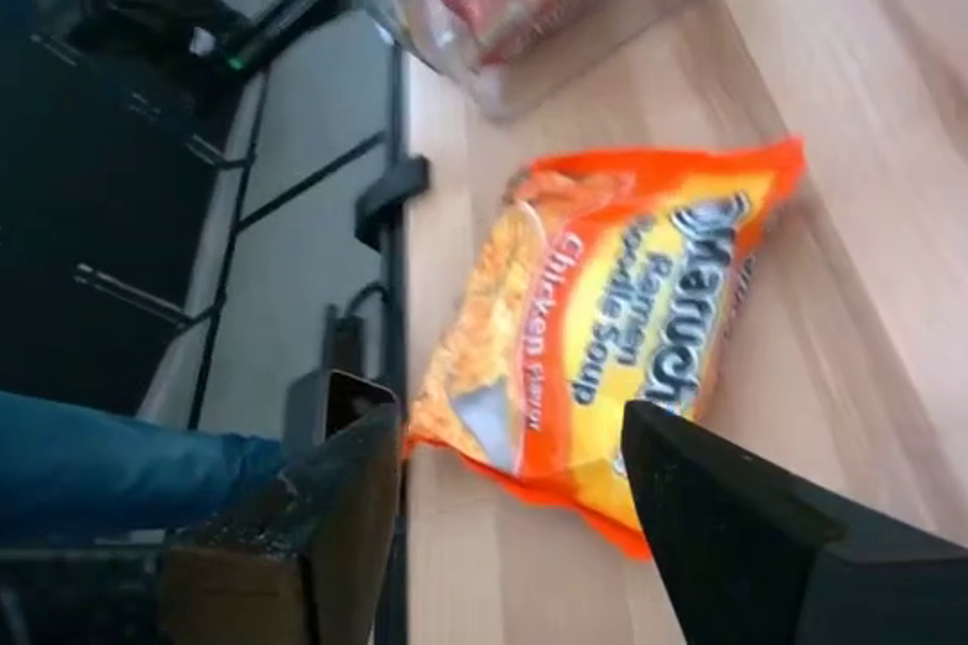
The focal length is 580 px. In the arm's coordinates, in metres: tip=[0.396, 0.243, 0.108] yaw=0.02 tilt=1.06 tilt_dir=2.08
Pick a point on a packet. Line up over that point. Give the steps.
Packet: at (608, 278)
Where the gripper would land: (705, 514)
Error right in the picture ≈ -0.005 m
Error up in the picture ≈ 0.072 m
Picture right, in the arm's axes = (cos(yaw), sin(yaw)) = (cos(0.02), sin(0.02)) = (1.000, 0.020)
Picture up, in the arm's axes = (-sin(yaw), cos(yaw)) = (-0.020, 1.000)
Move = error right × picture right + error up × picture up = -0.005 × (1.000, 0.020) + 0.072 × (-0.020, 1.000) = (-0.006, 0.072) m
New position = tip + move = (0.396, 0.243) + (-0.006, 0.072) = (0.390, 0.315) m
Length of the move = √((-0.006)² + 0.072²) = 0.072 m
Lined up to begin with (within 0.02 m)? 0.072 ≥ 0.02, so no
